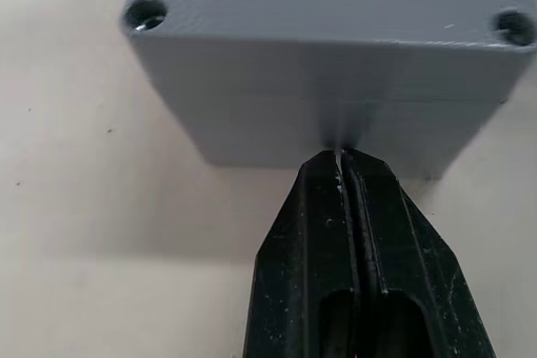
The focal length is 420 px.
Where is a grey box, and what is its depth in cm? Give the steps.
Pixel: (305, 15)
Edges: (123, 27), (535, 27)
Apparent span = 535 - 123 = 412 px
Physical span ~ 6.5 cm
Distance from the camera = focal length * physical span / apparent span = 420 * 6.5 / 412 = 6.6 cm
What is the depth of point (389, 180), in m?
0.08
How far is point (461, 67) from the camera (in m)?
0.07
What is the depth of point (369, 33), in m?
0.06
